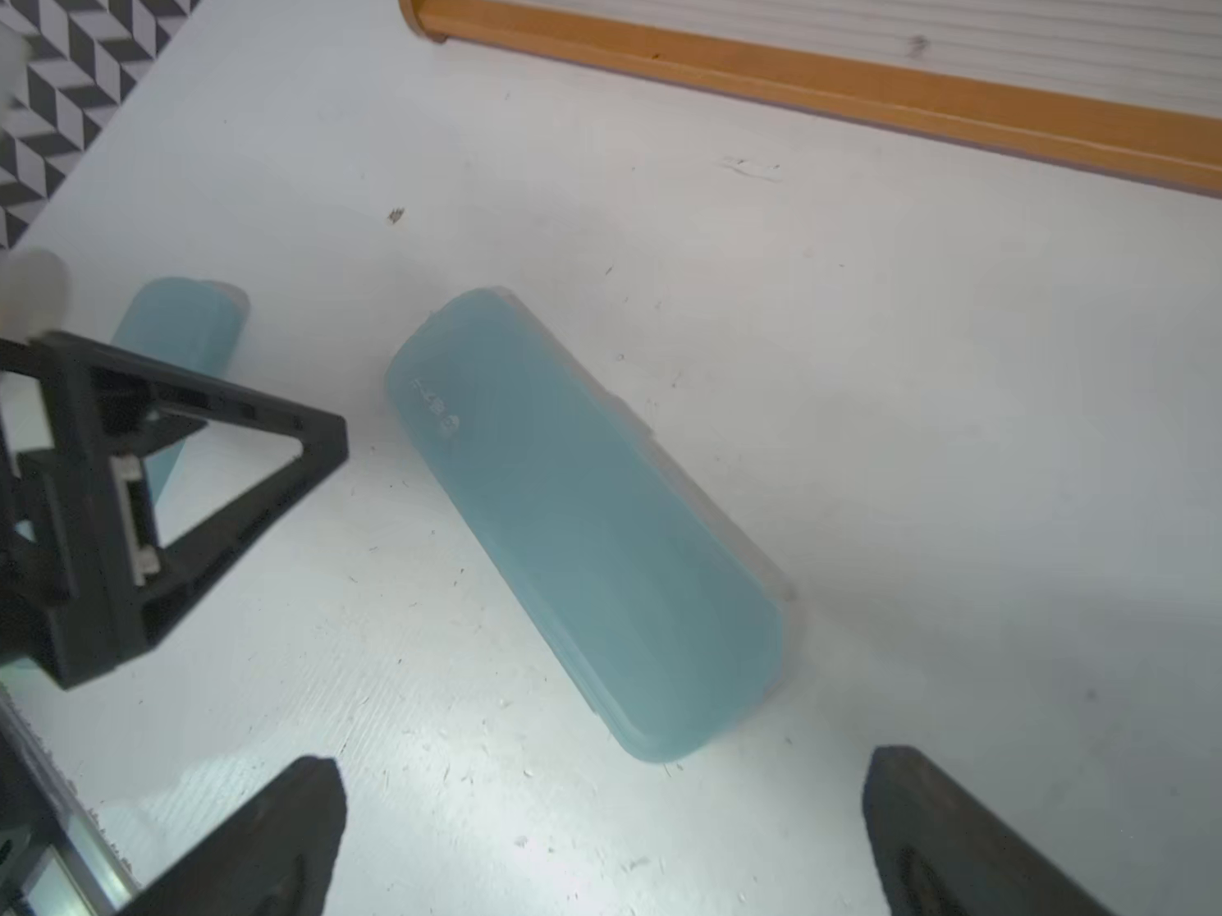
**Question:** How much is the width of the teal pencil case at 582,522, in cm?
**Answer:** 8.5 centimeters

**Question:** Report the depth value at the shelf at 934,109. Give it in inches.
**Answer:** 8.7 inches

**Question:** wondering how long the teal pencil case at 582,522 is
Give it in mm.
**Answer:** 222 millimeters

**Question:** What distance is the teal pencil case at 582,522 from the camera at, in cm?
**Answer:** 23.4 centimeters

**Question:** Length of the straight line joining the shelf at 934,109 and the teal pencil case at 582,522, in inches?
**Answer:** 8.3 inches

